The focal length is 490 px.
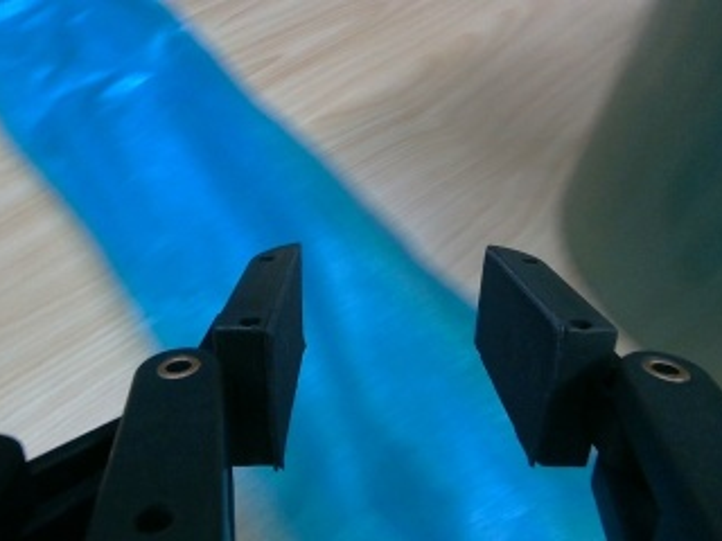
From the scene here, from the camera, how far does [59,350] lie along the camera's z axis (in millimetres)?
174

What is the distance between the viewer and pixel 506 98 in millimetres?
287

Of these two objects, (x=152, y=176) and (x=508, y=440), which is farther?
(x=152, y=176)

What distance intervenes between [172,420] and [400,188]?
0.626ft

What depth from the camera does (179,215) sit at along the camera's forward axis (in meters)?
0.213

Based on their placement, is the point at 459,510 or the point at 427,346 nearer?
the point at 459,510

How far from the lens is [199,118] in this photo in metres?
0.251

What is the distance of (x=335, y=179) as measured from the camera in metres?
0.235

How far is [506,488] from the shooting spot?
16.1cm

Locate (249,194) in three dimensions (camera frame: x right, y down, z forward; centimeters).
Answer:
(-5.1, -3.5, 22.4)

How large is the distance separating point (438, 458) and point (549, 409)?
96mm

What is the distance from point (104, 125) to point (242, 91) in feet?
0.240

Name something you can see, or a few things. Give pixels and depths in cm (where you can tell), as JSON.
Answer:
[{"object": "bag", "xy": [208, 170], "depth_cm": 23.0}, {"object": "bin", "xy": [716, 204]}]

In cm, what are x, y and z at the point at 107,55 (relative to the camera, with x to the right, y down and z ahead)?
(-14.4, -12.3, 27.3)

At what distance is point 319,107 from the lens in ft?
0.871

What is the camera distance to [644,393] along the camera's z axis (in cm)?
6.5

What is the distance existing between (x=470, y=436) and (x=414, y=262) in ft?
0.246

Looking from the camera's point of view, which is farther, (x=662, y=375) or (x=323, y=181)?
(x=323, y=181)
